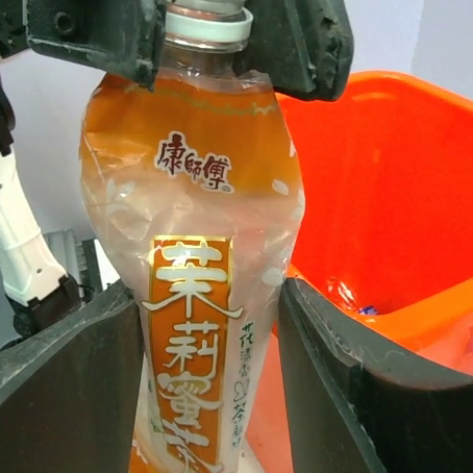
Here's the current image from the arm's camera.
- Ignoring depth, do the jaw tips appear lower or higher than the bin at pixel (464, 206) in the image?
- In the image, the jaw tips appear lower than the bin at pixel (464, 206).
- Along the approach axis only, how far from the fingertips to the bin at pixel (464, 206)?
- Approximately 230 millimetres.
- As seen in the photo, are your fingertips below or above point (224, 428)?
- In the photo, the fingertips are above point (224, 428).
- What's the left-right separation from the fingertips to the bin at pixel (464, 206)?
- Just about 251 millimetres to the right.
